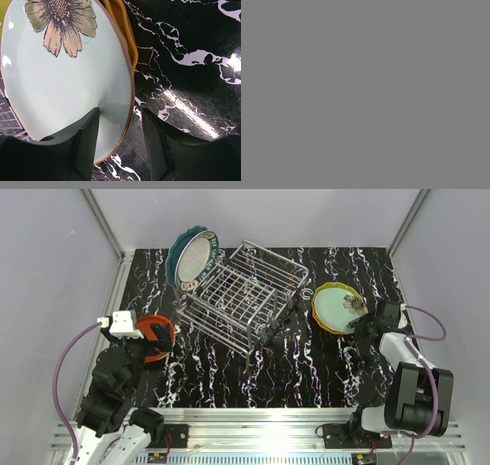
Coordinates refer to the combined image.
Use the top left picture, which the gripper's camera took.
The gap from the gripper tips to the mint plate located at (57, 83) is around 8.8 centimetres.
